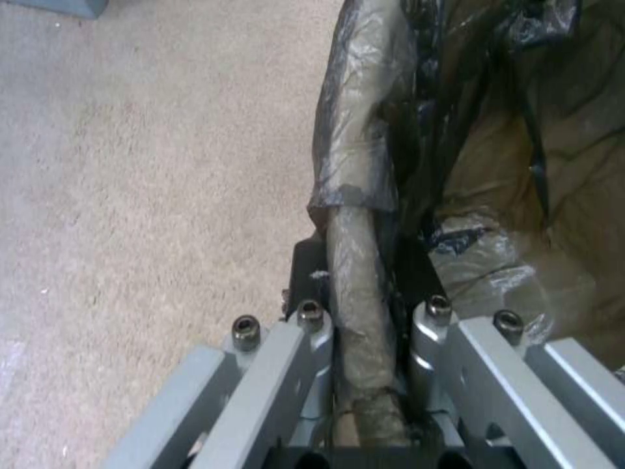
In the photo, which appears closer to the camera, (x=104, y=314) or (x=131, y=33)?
(x=104, y=314)

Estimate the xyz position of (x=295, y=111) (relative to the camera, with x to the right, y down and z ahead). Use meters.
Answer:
(-0.018, -0.114, 0.383)

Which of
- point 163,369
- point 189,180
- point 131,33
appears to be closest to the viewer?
point 163,369

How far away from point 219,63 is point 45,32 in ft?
0.859

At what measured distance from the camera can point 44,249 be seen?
356 millimetres

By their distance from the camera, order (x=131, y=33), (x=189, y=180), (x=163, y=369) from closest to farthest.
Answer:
(x=163, y=369)
(x=189, y=180)
(x=131, y=33)

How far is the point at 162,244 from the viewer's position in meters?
0.347

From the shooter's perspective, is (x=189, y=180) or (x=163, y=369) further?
(x=189, y=180)

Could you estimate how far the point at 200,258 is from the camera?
338 mm

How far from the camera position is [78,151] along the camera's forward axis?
38.9 cm

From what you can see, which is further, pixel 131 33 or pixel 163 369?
pixel 131 33

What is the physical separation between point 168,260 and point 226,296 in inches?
2.84

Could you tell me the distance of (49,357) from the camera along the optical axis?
1.052 ft

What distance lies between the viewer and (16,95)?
16.46 inches

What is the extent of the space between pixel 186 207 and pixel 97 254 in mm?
104

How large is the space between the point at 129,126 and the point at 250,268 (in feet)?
0.711

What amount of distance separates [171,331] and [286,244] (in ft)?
0.435

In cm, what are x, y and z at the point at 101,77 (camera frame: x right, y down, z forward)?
(-27.6, -16.0, 41.8)

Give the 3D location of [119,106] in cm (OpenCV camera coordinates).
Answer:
(-24.3, -12.6, 40.3)

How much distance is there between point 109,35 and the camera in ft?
1.434

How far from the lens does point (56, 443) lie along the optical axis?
29.7 centimetres

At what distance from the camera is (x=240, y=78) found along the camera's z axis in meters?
0.402

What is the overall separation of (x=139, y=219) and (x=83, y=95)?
0.170 metres
